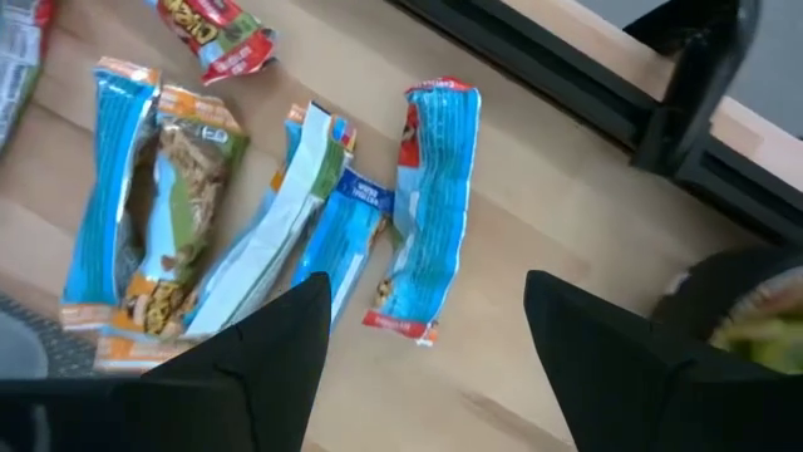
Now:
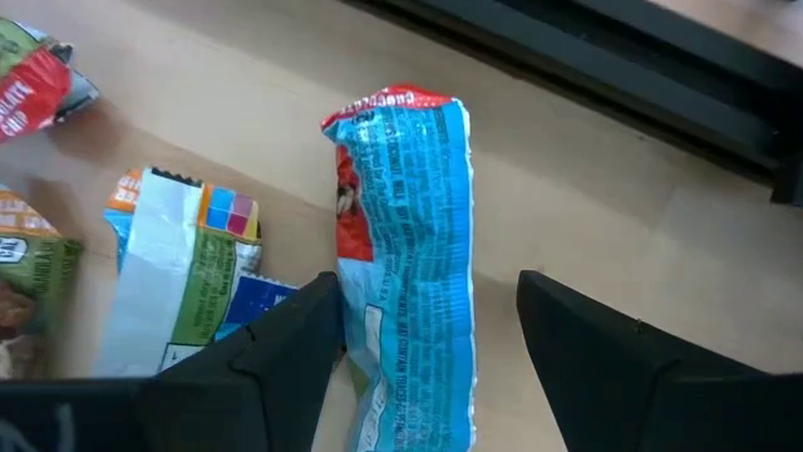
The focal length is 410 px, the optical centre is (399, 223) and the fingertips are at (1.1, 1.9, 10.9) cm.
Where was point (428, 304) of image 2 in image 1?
[445, 190]
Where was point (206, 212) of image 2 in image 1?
[332, 130]
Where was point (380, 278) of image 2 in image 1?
[421, 175]
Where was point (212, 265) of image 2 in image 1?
[333, 159]
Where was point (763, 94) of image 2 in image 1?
[638, 112]
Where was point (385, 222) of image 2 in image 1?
[429, 146]
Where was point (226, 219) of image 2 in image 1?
[340, 136]
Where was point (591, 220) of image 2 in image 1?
[540, 168]
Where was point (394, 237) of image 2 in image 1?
[433, 154]
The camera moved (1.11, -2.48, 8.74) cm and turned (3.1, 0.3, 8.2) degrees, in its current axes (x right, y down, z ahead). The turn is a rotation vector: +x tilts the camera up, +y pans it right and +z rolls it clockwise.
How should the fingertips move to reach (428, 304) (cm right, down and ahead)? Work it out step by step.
Match in image 1: (445, 190)
Lens distortion: small
Without the rotation = (445, 190) rotated by (-3.1, -0.3, -8.2) degrees = (439, 206)
Shift in y = 206 − 304 = -98 px
Pixels from centre = 206 − 223 = -17 px
Depth = (focal length × move down − pixels from centre × move ahead) ÷ shift = (410 × (-2.48) − (-17) × 8.74) ÷ (-98) = (-1016.8 − (-148.58)) ÷ (-98) = -868.22 ÷ (-98) = 8.9 cm
Right of the camera = (x − centre x) × depth ÷ focal length = (428 − 399) × 8.9 ÷ 410 = 0.6 cm
Down from the camera = (y − centre y) × depth ÷ focal length = (304 − 223) × 8.9 ÷ 410 = 1.8 cm
Offset = (right, down, depth) − fingertips = (0.6, 1.8, 8.9) − (1.1, 1.9, 10.9) = (-0.5, -0.1, -2.0) cm
Would the fingertips close on that exact spot? yes
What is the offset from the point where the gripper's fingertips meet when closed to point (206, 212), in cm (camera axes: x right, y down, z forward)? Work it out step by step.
Match in image 1: (332, 130)
Lens distortion: small
Without the rotation = (332, 130) rotated by (-3.1, -0.3, -8.2) degrees = (320, 163)
Shift in x = 320 − 206 = 114 px
Pixels from centre = 320 − 399 = -79 px
Depth = (focal length × move right − pixels from centre × move ahead) ÷ shift = (410 × 1.11 − (-79) × 8.74) ÷ 114 = (455.1 − (-690.46)) ÷ 114 = 1145.56 ÷ 114 = 10.0 cm
Right of the camera = (x − centre x) × depth ÷ focal length = (206 − 399) × 10.0 ÷ 410 = -4.7 cm
Down from the camera = (y − centre y) × depth ÷ focal length = (212 − 223) × 10.0 ÷ 410 = -0.3 cm
Offset = (right, down, depth) − fingertips = (-4.7, -0.3, 10.0) − (1.1, 1.9, 10.9) = (-5.8, -2.2, -0.9) cm
Would the fingertips close on that exact spot? no
